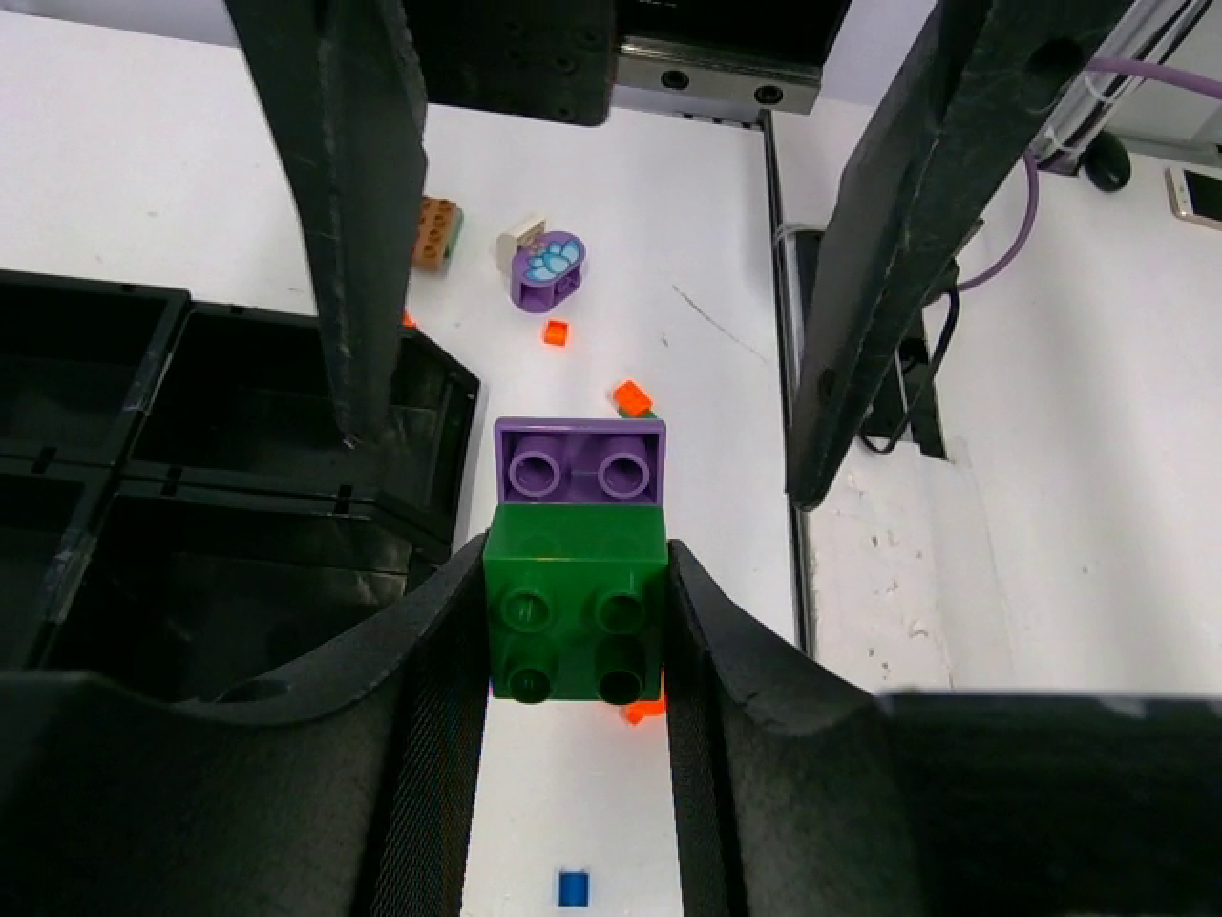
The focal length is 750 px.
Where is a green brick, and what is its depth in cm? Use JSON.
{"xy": [571, 616], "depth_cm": 13.0}
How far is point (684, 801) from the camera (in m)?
0.101
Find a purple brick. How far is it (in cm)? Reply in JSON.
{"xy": [583, 465], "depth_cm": 14.1}
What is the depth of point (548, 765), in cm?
42.2
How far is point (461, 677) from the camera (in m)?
0.110
